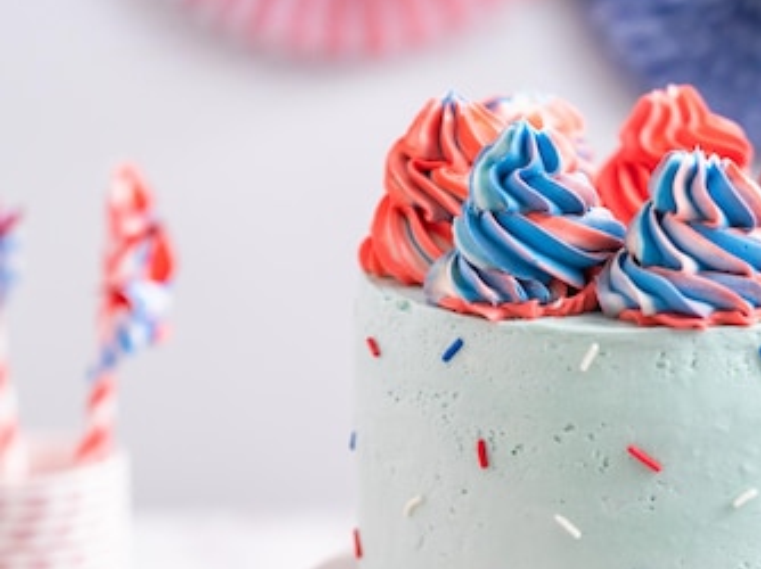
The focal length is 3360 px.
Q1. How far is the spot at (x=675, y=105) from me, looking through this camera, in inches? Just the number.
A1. 39.0

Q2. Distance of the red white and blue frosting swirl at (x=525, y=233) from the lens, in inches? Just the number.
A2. 35.7

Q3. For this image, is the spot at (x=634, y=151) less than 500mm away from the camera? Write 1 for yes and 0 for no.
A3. 0

